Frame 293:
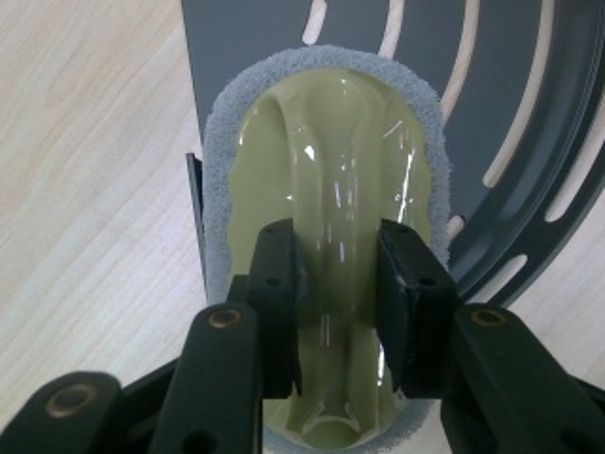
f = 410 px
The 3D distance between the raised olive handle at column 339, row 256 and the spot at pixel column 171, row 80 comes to 16cm.
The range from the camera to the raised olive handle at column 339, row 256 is 9cm.
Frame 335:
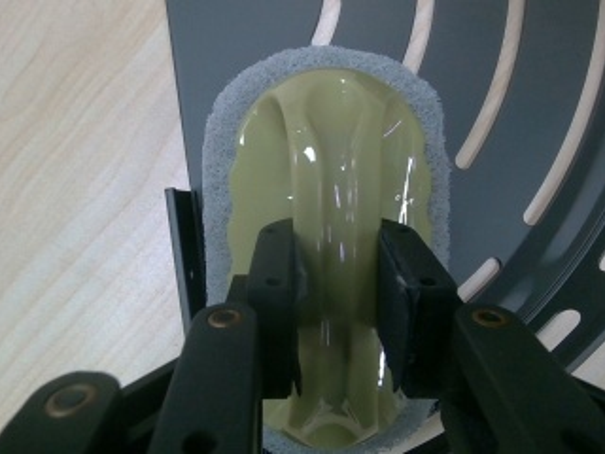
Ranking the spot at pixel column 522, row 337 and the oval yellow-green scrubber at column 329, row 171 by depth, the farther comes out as the oval yellow-green scrubber at column 329, row 171.
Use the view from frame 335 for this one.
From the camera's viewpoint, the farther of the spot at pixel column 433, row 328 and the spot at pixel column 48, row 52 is the spot at pixel column 48, row 52.
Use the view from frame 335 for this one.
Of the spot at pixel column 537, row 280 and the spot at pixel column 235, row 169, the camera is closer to the spot at pixel column 235, row 169.
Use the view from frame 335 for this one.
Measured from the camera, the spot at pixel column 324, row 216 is 9cm away.
